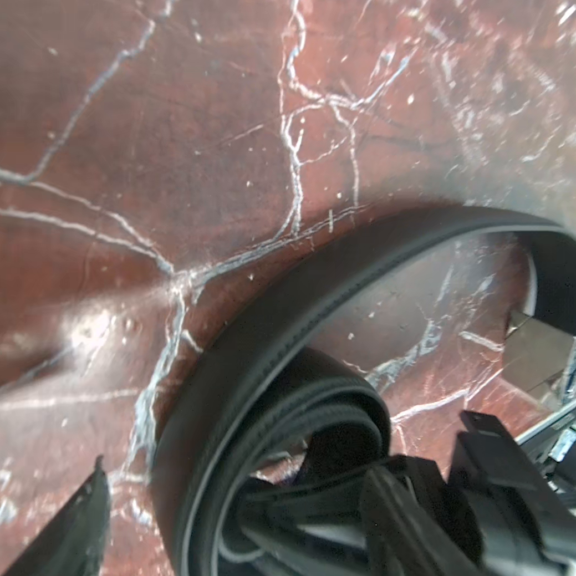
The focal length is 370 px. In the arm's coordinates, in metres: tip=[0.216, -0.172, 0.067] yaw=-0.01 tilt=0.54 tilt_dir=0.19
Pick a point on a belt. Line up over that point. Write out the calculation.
Belt: pixel (235, 421)
Going straight down, the gripper lands at: (163, 371)
Error right in the picture ≈ 0.014 m
Error up in the picture ≈ -0.007 m
Picture right, in the arm's axes = (cos(yaw), sin(yaw)) = (cos(-0.01), sin(-0.01)) = (1.000, -0.010)
Picture up, in the arm's axes = (-sin(yaw), cos(yaw)) = (0.010, 1.000)
Move = error right * picture right + error up * picture up = 0.014 * (1.000, -0.010) + (-0.007) * (0.010, 1.000) = (0.014, -0.007) m
New position = tip + move = (0.216, -0.172) + (0.014, -0.007) = (0.230, -0.179) m
Length of the move = sqrt(0.014^2 + (-0.007)^2) = 0.016 m
Lined up before the move (within 0.02 m)? 0.016 < 0.02, so yes
